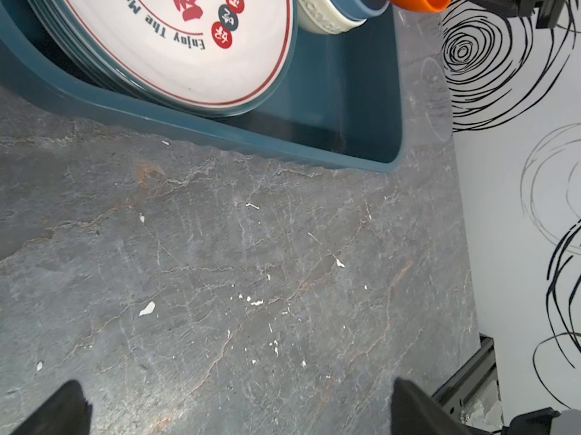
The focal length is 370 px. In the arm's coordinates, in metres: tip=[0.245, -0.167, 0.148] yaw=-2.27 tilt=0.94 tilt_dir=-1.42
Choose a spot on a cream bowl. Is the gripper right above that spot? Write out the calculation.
Cream bowl: pixel (316, 11)
Where the gripper would land: (56, 327)
Error right in the image ~ 0.171 m
Error up in the image ~ 0.226 m
Image right, in the arm's axes = (cos(yaw), sin(yaw)) = (cos(-2.27), sin(-2.27)) = (-0.644, -0.765)
Image up, in the arm's axes = (-sin(yaw), cos(yaw)) = (0.765, -0.644)
Move = error right * image right + error up * image up = 0.171 * (-0.644, -0.765) + 0.226 * (0.765, -0.644) = (0.063, -0.276) m
Target = tip + move = (0.245, -0.167) + (0.063, -0.276) = (0.308, -0.443) m
Length of the move = sqrt(0.063**2 + (-0.276)**2) = 0.283 m
Lined up (within 0.02 m)? 0.283 >= 0.02, so no
